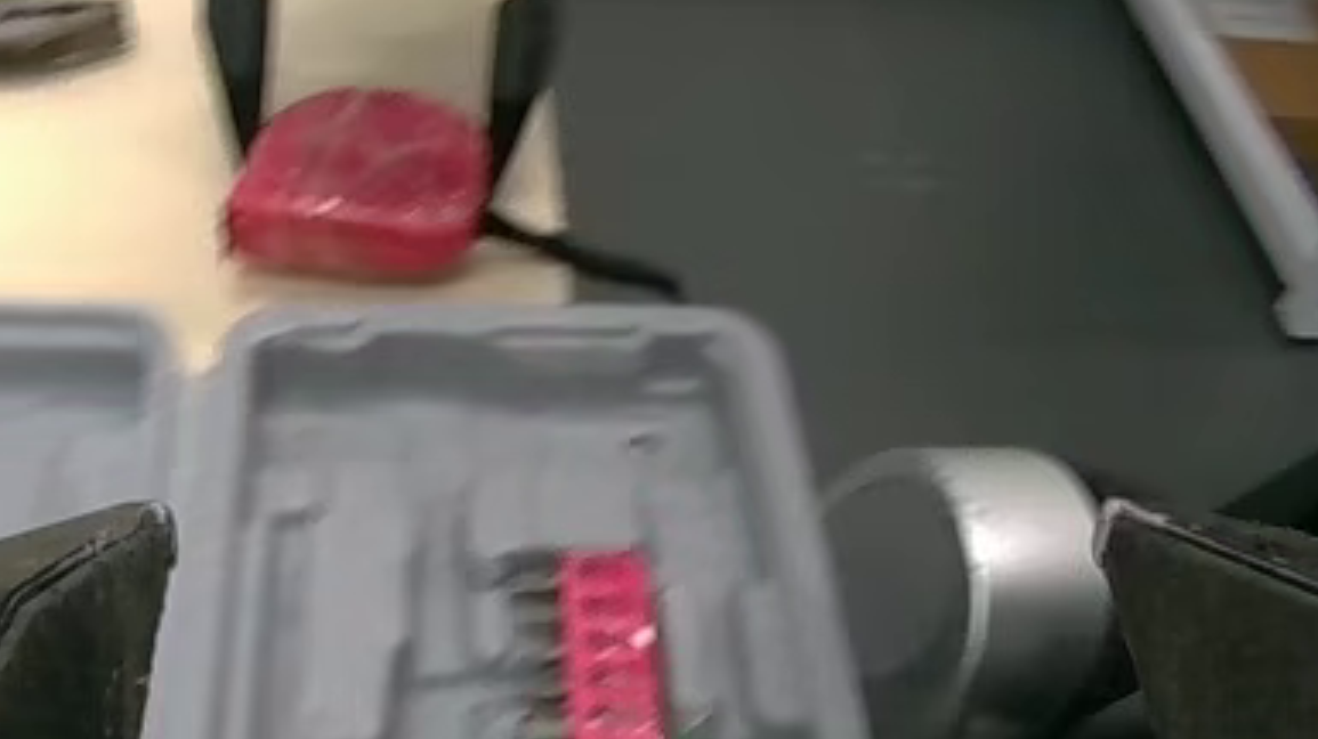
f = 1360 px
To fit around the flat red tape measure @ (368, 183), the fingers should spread 6.0 cm.
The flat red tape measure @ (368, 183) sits 31.9 cm from the camera.
